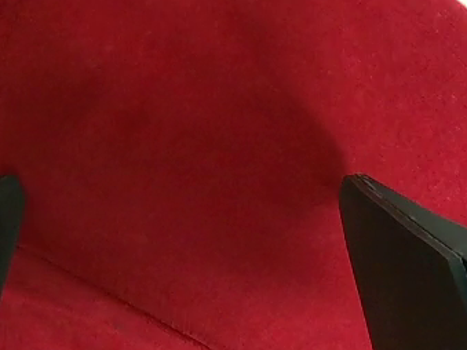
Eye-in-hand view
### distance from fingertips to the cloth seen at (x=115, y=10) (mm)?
50 mm

